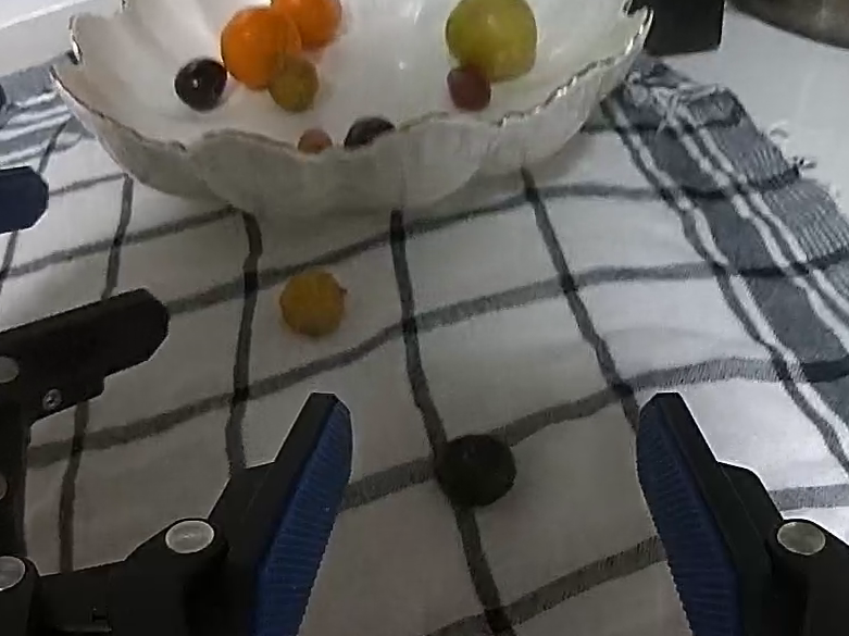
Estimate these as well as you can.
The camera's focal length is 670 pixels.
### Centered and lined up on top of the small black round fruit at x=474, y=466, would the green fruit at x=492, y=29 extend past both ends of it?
Yes

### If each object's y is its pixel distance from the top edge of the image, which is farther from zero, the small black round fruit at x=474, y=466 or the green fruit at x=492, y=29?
The small black round fruit

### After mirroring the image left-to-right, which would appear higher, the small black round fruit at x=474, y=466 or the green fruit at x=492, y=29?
The green fruit

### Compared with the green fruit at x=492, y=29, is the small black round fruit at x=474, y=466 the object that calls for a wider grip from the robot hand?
No

